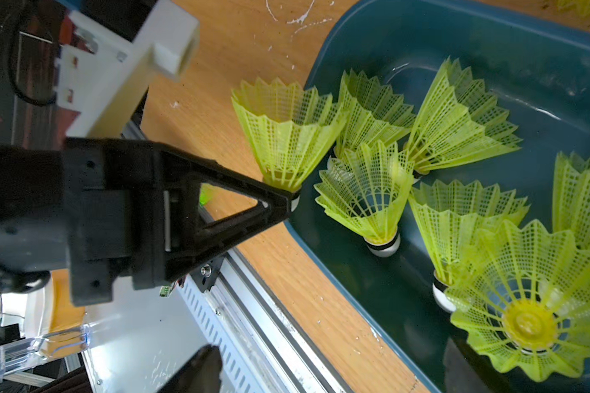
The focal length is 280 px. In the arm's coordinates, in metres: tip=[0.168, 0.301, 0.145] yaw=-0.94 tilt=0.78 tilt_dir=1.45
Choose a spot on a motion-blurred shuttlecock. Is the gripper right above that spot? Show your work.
Motion-blurred shuttlecock: at (538, 317)
Where the gripper would land: (429, 285)
Offset right in the image: about 0.059 m
Offset up in the image: about -0.006 m
Image right, in the arm's axes = (cos(yaw), sin(yaw)) = (cos(-0.94), sin(-0.94)) = (0.590, -0.808)
Image up, in the arm's axes = (-sin(yaw), cos(yaw)) = (0.808, 0.590)
Move = offset right * image right + offset up * image up = 0.059 * (0.590, -0.808) + (-0.006) * (0.808, 0.590) = (0.030, -0.051) m
Target = tip + move = (0.168, 0.301) + (0.030, -0.051) = (0.198, 0.250) m
Length of the move = sqrt(0.030^2 + (-0.051)^2) = 0.059 m
Lined up (within 0.02 m)? 0.059 >= 0.02, so no
